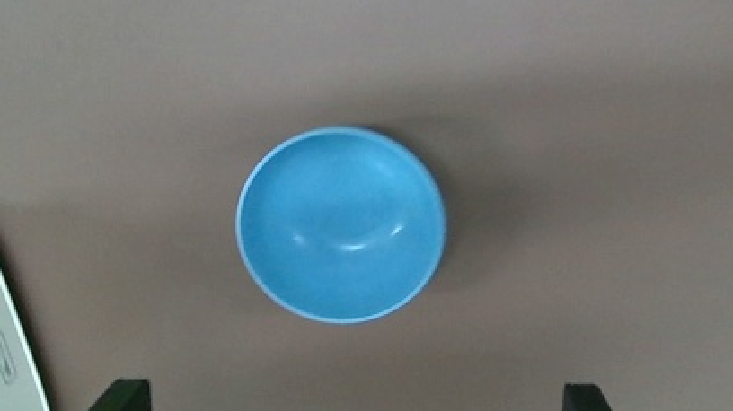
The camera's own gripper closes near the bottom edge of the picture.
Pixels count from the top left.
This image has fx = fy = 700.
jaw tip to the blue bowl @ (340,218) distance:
0.329 m.
